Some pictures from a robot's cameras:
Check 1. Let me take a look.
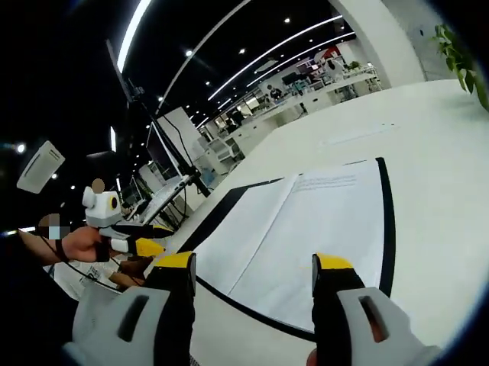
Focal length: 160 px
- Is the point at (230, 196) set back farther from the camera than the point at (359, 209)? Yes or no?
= yes
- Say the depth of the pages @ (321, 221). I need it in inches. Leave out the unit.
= 9
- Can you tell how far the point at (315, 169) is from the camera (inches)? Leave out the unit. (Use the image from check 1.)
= 14
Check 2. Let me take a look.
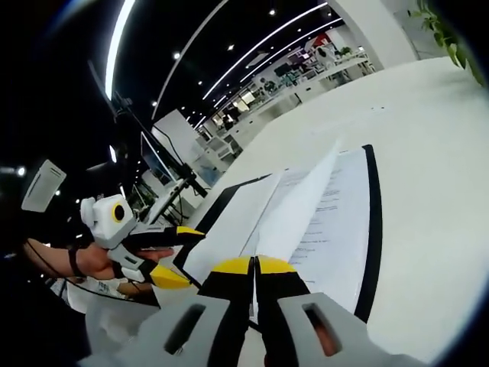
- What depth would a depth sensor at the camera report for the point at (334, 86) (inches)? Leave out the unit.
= 128
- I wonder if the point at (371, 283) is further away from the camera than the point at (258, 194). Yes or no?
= no
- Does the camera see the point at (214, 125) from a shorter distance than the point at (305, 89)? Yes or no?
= no
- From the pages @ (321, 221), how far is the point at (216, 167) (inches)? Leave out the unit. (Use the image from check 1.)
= 143
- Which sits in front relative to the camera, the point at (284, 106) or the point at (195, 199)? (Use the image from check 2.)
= point at (195, 199)
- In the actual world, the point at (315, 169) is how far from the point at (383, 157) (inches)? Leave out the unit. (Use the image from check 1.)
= 6
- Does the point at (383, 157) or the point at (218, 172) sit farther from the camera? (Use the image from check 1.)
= point at (218, 172)
